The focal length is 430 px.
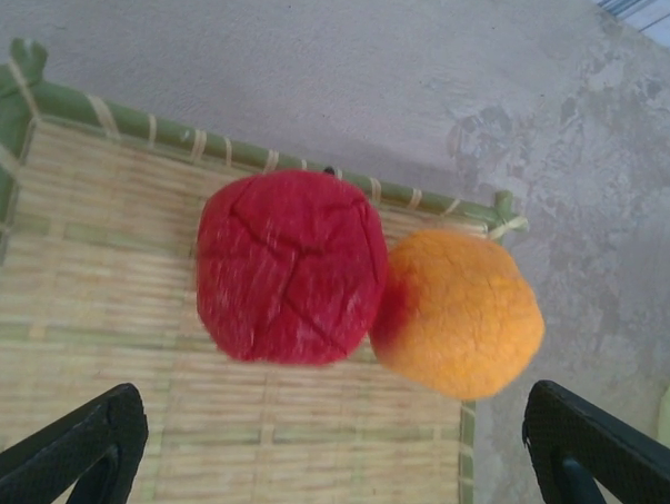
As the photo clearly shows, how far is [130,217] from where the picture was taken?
153mm

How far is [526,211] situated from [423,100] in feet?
0.303

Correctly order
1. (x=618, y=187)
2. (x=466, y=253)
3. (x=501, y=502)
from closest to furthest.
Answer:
(x=466, y=253) → (x=501, y=502) → (x=618, y=187)

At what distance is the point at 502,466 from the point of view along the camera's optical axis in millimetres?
233

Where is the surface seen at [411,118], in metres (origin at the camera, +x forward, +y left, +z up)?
(0.228, -0.040, 0.070)

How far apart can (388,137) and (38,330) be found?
170mm

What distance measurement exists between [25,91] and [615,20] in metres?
0.387

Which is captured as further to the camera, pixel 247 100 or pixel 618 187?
pixel 618 187

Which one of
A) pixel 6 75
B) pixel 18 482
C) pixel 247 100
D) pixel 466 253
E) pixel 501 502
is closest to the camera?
pixel 18 482

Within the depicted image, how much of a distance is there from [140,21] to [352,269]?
137 millimetres

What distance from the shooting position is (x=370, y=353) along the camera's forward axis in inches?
7.69

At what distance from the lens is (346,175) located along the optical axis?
192mm

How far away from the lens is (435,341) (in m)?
0.144

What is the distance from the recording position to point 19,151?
5.18 inches

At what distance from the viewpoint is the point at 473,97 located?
9.90 inches

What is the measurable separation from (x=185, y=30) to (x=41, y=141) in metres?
0.078

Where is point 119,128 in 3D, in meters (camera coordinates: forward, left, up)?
(0.146, 0.074, 0.042)

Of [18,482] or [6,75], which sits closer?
[18,482]

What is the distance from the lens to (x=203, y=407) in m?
0.161

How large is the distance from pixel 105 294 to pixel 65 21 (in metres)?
0.103

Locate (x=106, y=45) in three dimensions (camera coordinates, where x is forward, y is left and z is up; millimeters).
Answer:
(164, 88, 79)

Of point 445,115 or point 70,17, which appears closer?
point 70,17

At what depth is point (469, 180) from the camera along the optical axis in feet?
0.797
